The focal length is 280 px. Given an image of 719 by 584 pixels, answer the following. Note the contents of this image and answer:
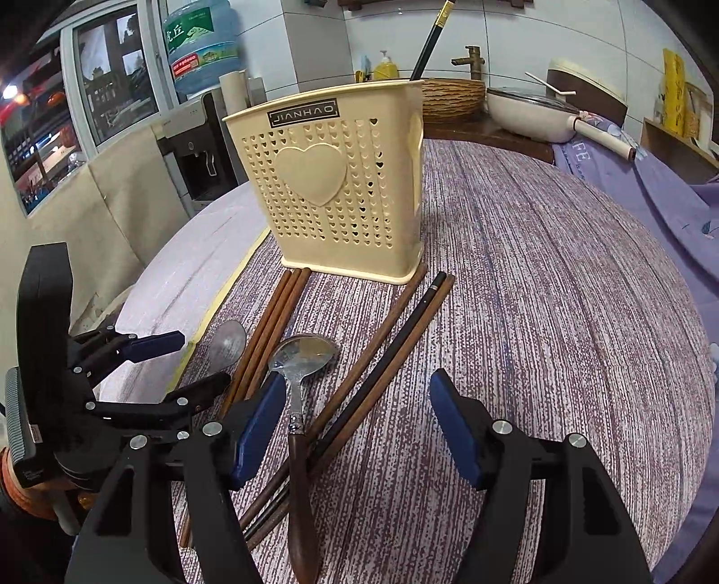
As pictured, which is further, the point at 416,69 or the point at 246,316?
the point at 246,316

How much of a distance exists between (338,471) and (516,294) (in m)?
0.183

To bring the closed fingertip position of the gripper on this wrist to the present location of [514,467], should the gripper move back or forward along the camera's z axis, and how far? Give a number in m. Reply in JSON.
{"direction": "back", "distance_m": 0.074}

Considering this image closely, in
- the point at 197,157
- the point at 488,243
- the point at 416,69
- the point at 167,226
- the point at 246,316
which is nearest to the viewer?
the point at 416,69

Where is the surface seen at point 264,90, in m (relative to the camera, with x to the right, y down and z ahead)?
(-0.349, -0.784, 0.752)

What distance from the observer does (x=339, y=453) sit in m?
0.140

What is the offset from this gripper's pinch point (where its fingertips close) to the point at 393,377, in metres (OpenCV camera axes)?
(0.020, 0.010, 0.037)

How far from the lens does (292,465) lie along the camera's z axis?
126 millimetres

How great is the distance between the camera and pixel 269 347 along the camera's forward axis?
19.2 centimetres

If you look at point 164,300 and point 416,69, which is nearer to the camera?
point 416,69

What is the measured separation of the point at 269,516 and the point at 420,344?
146 mm

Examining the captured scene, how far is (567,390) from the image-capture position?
0.136m

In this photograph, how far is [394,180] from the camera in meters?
0.159

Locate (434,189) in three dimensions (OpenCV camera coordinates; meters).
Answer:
(0.100, -0.150, 0.338)

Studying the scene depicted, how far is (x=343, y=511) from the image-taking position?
11.5 cm

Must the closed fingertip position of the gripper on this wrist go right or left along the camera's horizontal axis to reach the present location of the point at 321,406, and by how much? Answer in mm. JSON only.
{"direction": "left", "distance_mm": 25}

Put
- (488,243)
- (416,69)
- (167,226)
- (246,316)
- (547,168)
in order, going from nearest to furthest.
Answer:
1. (416,69)
2. (246,316)
3. (488,243)
4. (547,168)
5. (167,226)

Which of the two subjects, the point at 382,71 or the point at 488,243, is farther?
the point at 382,71

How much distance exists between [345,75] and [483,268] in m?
1.142

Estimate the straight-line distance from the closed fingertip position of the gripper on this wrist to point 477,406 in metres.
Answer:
0.059

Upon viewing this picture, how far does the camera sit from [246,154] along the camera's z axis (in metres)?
0.177

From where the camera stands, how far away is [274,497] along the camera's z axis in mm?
123

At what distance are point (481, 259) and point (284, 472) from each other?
229 millimetres

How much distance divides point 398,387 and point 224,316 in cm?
16.5

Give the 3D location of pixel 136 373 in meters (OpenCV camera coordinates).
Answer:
(-0.212, 0.067, 0.193)

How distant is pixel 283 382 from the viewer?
0.369 ft

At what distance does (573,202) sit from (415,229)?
0.295 m
